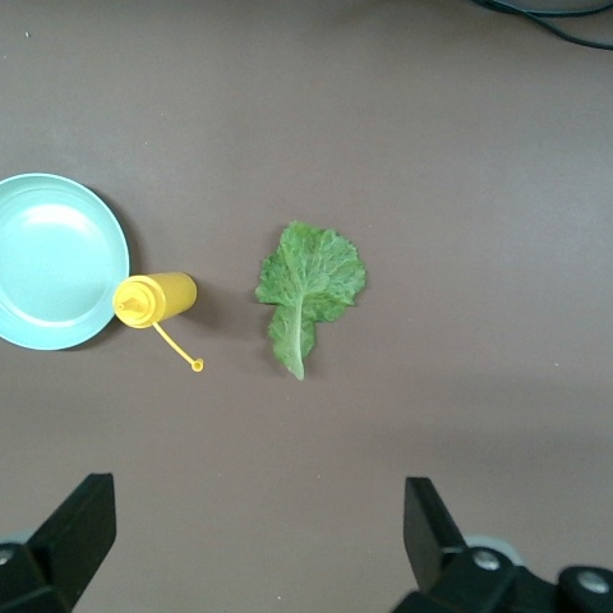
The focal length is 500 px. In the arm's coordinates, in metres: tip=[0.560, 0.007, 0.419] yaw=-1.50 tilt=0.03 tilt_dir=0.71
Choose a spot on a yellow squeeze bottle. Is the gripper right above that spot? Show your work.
Yellow squeeze bottle: at (147, 299)
Where the gripper would land: (291, 331)
Offset right in the picture ≈ -0.120 m
Offset up in the picture ≈ 0.046 m
Picture right, in the arm's axes = (cos(yaw), sin(yaw)) = (cos(-1.50), sin(-1.50)) = (0.071, -0.997)
Picture up, in the arm's axes = (-sin(yaw), cos(yaw)) = (0.997, 0.071)
Move = offset right × picture right + offset up × picture up = -0.120 × (0.071, -0.997) + 0.046 × (0.997, 0.071) = (0.037, 0.123) m
Target = tip + move = (0.560, 0.007) + (0.037, 0.123) = (0.597, 0.130) m
Distance to move = √(0.037² + 0.123²) = 0.128 m
Lined up (within 0.02 m)? 0.128 ≥ 0.02, so no
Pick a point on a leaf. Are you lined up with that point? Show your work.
Leaf: at (312, 277)
Where the gripper would land: (291, 331)
Offset right in the picture ≈ 0.024 m
Offset up in the picture ≈ 0.059 m
Picture right, in the arm's axes = (cos(yaw), sin(yaw)) = (cos(-1.50), sin(-1.50)) = (0.071, -0.997)
Picture up, in the arm's axes = (-sin(yaw), cos(yaw)) = (0.997, 0.071)
Move = offset right × picture right + offset up × picture up = 0.024 × (0.071, -0.997) + 0.059 × (0.997, 0.071) = (0.061, -0.020) m
Target = tip + move = (0.560, 0.007) + (0.061, -0.020) = (0.621, -0.013) m
Distance to move = √(0.061² + (-0.020)²) = 0.064 m
Lined up (within 0.02 m)? 0.064 ≥ 0.02, so no
